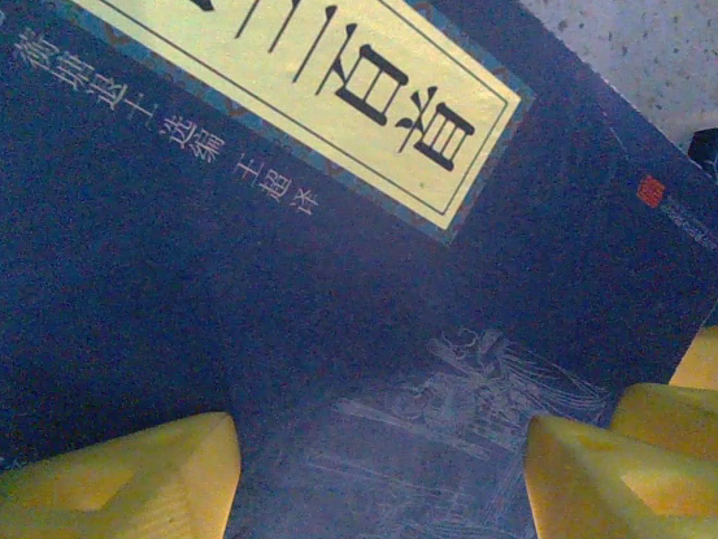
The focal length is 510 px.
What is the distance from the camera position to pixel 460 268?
0.100 metres

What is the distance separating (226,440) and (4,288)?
1.67 inches

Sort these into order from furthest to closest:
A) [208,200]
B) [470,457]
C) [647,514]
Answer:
[470,457] > [208,200] > [647,514]

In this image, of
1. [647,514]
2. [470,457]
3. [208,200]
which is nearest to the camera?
[647,514]

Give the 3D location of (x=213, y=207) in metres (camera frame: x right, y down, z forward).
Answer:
(-0.023, -0.010, 0.082)

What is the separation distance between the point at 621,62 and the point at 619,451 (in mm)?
117

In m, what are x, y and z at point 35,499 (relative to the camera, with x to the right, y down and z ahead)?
(-0.041, 0.029, 0.064)

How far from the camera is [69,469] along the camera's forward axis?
0.070 meters

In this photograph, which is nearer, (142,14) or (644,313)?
(142,14)

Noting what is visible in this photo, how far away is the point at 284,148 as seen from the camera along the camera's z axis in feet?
0.273

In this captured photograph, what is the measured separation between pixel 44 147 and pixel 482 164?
0.239 ft

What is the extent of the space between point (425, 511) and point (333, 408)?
36mm

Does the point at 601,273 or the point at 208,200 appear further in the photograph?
the point at 601,273

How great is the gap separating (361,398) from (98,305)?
0.050m

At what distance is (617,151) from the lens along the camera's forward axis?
105 millimetres

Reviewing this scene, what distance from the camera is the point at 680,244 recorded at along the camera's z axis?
0.388 feet

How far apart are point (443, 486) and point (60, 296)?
3.34 inches

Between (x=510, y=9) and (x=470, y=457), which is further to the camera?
(x=470, y=457)

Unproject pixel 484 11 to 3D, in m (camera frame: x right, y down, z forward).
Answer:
(0.023, -0.046, 0.088)

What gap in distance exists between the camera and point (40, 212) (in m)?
0.074

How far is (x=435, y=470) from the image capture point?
0.361 ft

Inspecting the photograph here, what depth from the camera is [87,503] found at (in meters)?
0.072

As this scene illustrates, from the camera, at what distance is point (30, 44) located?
69mm
